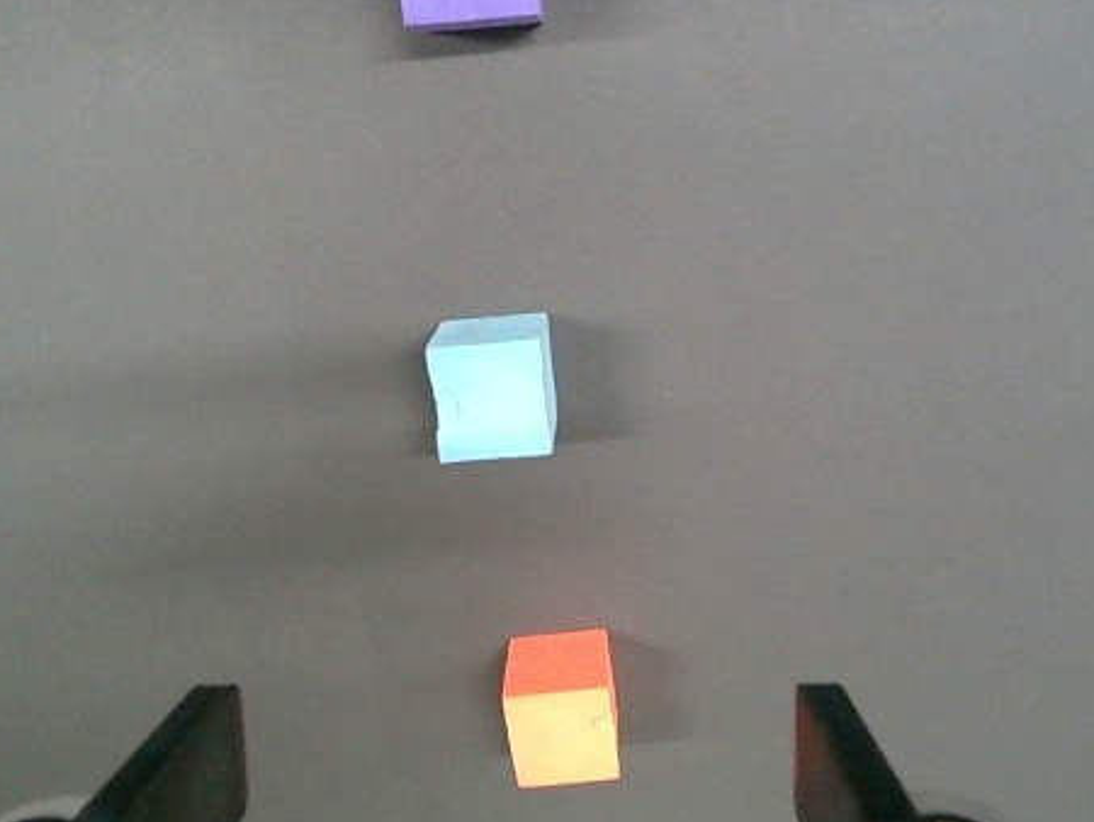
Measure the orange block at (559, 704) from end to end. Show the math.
Real size ≈ 8.3 cm
Opposite edges: (553, 636), (567, 783)
Size in pixels = sqrt((567 - 553)^2 + (783 - 636)^2) = 148 px
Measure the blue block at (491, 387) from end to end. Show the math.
Real size ≈ 7.2 cm
Opposite edges: (486, 319), (497, 457)
Size in pixels = sqrt((497 - 486)^2 + (457 - 319)^2) = 138 px
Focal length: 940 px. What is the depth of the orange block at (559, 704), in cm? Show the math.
Distance from the camera = focal length * real size / size in pixels = 940 * 8.3 / 148 = 52.7 cm
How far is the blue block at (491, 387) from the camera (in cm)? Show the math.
Distance from the camera = focal length * real size / size in pixels = 940 * 7.2 / 138 = 49.0 cm
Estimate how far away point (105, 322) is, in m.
0.522
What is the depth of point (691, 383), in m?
0.526
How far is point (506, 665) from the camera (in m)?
0.550
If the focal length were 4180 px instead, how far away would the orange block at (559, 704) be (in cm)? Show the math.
Distance from the camera = focal length * real size / size in pixels = 4180 * 8.3 / 148 = 234.4 cm
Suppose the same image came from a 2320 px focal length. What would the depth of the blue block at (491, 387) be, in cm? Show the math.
Distance from the camera = focal length * real size / size in pixels = 2320 * 7.2 / 138 = 121.0 cm
